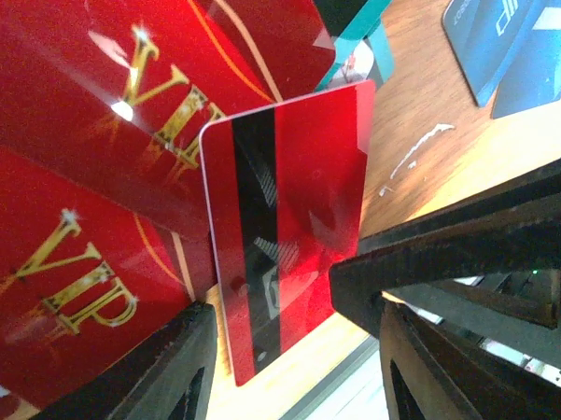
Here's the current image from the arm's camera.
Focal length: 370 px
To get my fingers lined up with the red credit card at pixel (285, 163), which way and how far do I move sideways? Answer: 0.3 cm to the left
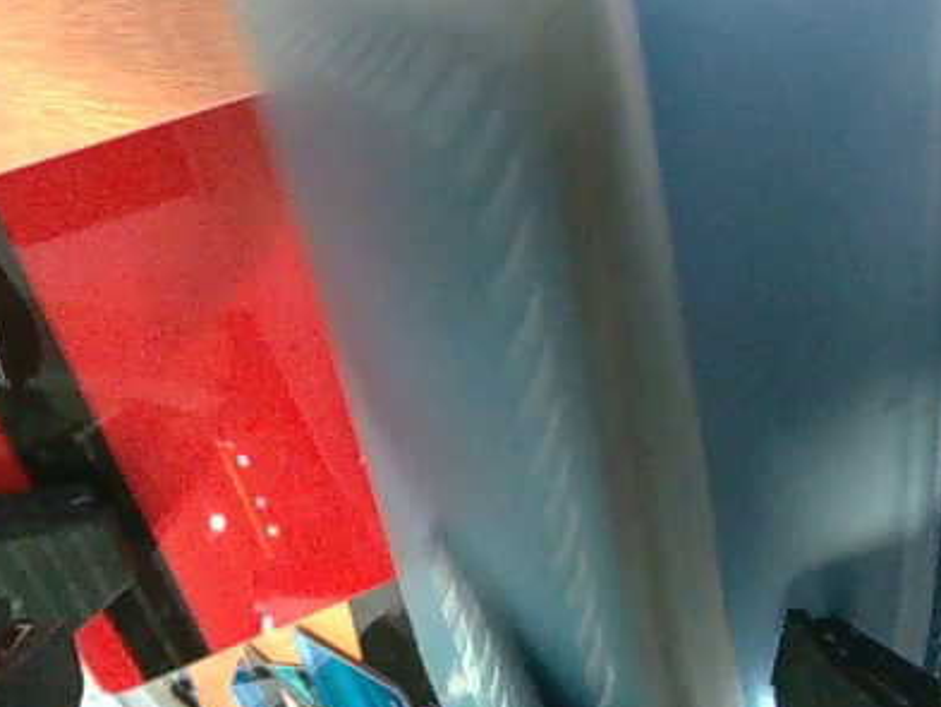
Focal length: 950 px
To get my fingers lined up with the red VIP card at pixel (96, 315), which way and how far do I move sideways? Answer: 3.9 cm to the left
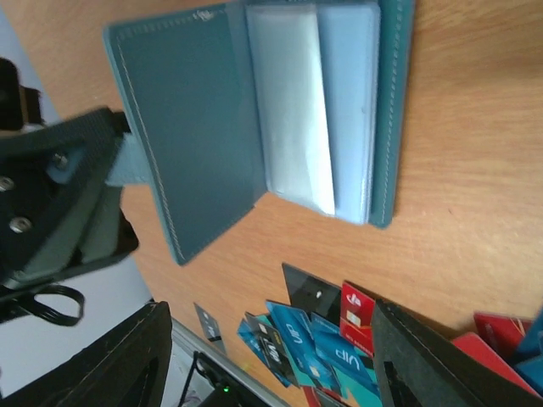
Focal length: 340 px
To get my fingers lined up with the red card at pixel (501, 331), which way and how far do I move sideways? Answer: 10.5 cm to the right
